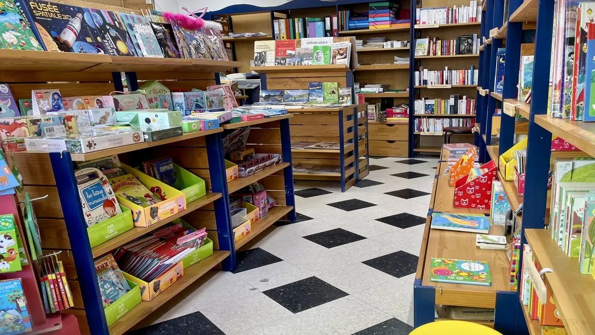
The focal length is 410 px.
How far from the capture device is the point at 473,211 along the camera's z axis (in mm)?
2240

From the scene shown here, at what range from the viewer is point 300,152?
14.3 feet

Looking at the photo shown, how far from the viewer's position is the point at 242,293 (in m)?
2.14

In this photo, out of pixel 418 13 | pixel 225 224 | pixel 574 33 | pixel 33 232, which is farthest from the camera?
pixel 418 13

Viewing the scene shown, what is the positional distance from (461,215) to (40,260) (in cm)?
187

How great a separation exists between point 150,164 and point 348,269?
1.24 metres

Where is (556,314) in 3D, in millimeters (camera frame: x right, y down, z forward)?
(669, 380, 1068)

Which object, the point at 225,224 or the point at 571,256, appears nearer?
the point at 571,256

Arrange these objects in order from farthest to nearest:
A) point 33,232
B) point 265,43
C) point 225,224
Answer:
point 265,43, point 225,224, point 33,232

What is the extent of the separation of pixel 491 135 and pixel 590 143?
185cm

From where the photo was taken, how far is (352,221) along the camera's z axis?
315cm

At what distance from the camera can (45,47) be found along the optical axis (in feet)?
5.48

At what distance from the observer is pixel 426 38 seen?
17.4 ft

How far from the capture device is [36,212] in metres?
1.57

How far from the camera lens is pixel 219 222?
2385 mm

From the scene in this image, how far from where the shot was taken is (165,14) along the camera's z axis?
246cm

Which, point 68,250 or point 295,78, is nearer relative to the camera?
point 68,250

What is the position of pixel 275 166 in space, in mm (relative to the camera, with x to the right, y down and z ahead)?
(-164, -7, 3062)

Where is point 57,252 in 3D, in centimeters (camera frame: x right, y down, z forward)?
(-92, 32, 158)

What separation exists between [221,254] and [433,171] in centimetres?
312

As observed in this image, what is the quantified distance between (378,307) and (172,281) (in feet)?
3.25

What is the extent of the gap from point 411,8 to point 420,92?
1.13 metres

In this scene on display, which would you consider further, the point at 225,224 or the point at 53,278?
the point at 225,224
